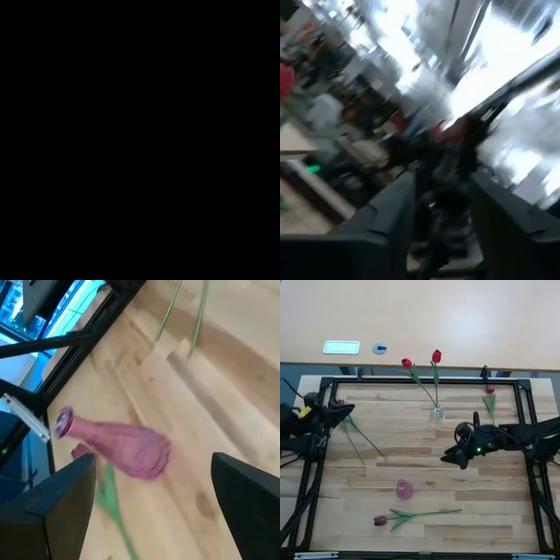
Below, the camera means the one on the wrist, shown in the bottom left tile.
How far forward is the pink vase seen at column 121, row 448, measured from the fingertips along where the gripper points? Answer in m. 0.170 metres from the fingertips.
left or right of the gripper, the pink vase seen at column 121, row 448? For the pink vase seen at column 121, row 448, it's left.
